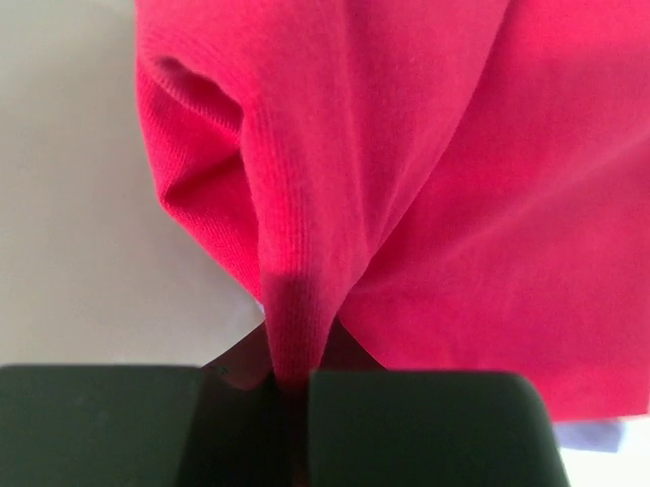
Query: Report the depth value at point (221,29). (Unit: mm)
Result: 77 mm
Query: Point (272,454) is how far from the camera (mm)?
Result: 65 mm
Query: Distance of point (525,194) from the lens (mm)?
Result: 169 mm
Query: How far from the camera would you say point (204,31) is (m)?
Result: 0.076 m
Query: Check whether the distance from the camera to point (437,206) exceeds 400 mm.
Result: nope
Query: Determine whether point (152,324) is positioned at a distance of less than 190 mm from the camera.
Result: nope
